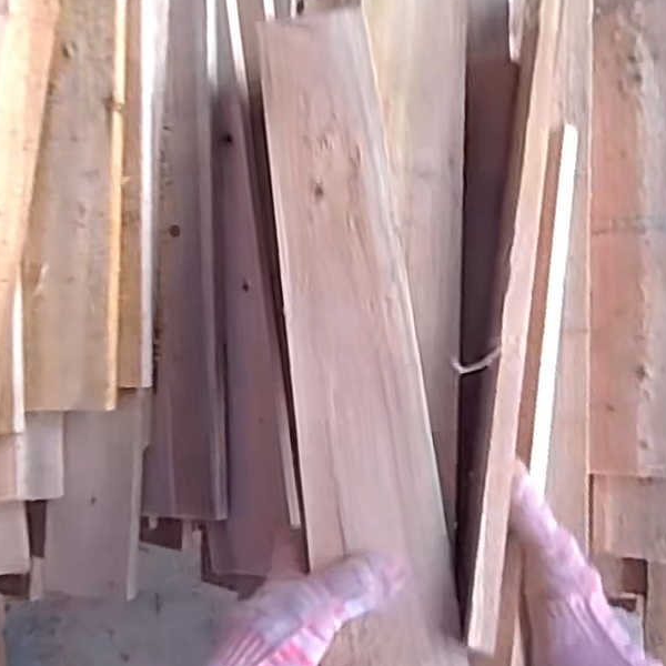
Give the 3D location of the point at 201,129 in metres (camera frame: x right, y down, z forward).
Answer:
(-0.107, -0.165, 0.645)

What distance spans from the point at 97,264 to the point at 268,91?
0.598 ft

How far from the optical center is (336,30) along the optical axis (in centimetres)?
59.7

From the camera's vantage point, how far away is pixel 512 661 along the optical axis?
51.8 cm

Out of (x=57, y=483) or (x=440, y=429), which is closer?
(x=440, y=429)

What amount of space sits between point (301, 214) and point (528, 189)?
5.82 inches

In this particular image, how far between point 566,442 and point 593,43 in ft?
1.046

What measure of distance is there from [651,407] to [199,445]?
1.149 ft

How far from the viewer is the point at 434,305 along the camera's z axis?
0.559m

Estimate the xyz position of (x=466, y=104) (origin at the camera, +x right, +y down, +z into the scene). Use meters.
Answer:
(0.096, -0.168, 0.611)

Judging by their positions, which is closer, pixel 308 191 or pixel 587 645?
pixel 587 645

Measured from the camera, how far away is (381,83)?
603mm

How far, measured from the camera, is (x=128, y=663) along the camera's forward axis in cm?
112.7

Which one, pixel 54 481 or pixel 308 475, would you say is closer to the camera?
pixel 308 475

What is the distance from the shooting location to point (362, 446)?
51.3 centimetres

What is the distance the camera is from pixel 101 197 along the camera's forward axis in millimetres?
607

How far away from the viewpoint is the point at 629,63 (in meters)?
0.668

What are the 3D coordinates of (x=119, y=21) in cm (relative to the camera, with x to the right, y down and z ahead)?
(-16.6, -24.2, 60.8)

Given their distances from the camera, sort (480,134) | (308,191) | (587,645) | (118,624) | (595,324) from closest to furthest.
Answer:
(587,645), (308,191), (480,134), (595,324), (118,624)

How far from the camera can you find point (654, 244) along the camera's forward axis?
668 mm

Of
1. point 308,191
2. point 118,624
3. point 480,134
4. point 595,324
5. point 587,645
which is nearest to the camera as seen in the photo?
point 587,645

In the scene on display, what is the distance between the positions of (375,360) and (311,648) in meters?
0.176

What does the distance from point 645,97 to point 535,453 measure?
306mm
